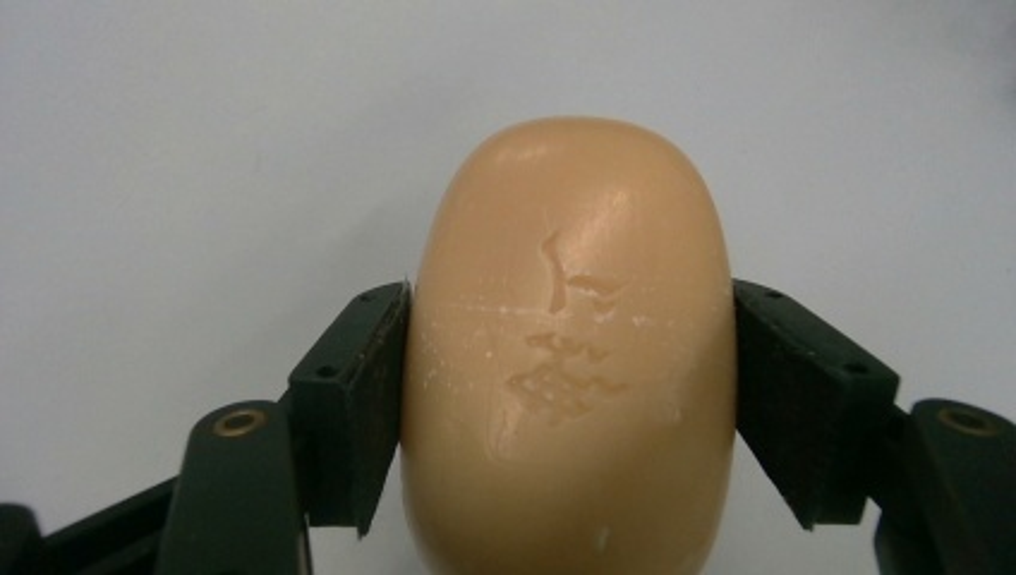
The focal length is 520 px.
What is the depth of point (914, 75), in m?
0.199
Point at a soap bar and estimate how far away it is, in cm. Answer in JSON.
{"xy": [569, 384], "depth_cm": 7.7}
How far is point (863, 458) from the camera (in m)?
0.069
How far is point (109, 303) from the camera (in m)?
0.166
